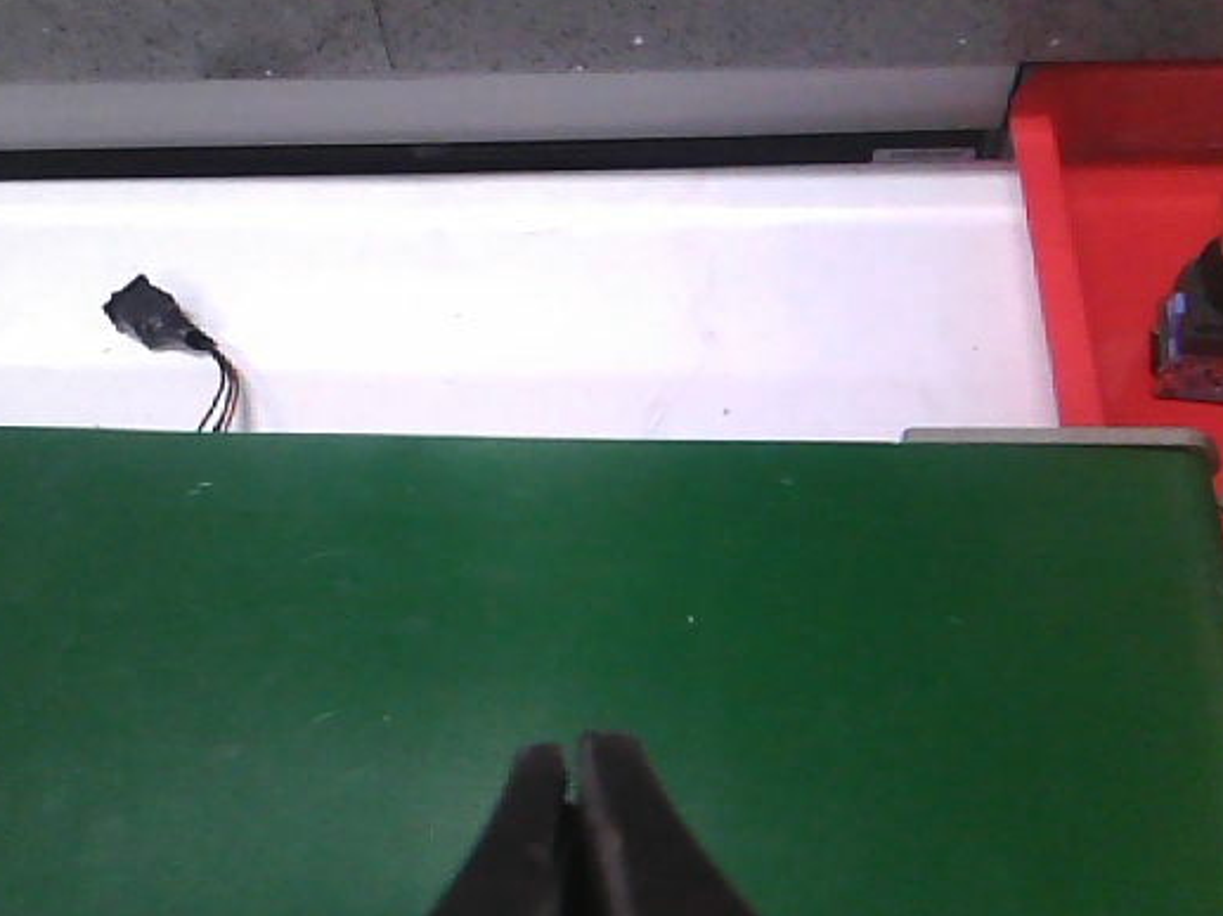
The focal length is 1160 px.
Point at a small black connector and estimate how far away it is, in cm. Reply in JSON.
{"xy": [143, 313], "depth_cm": 42.7}
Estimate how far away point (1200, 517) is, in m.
0.280
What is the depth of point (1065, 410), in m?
0.348
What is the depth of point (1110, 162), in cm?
42.4
